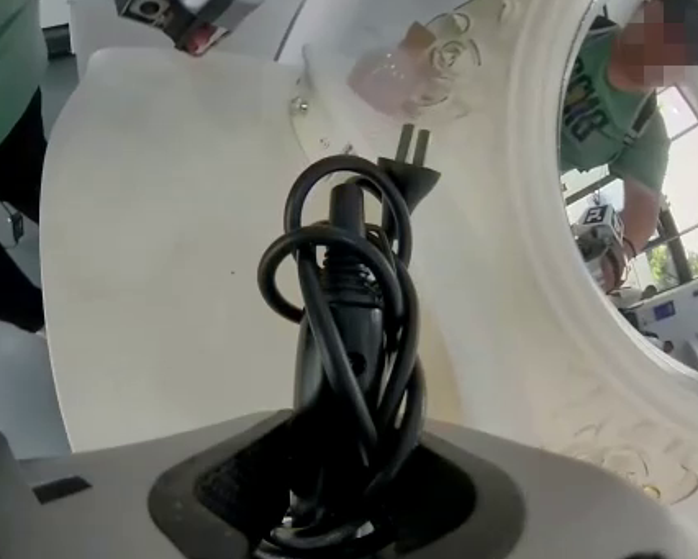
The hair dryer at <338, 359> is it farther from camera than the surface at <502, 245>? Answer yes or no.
no
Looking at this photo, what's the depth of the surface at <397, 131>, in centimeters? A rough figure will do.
27 cm
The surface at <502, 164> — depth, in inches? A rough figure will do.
10 in
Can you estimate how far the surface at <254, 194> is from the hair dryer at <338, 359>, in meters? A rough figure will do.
0.23 m
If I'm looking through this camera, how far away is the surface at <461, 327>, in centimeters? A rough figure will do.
27 cm
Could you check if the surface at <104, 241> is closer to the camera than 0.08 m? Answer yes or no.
no
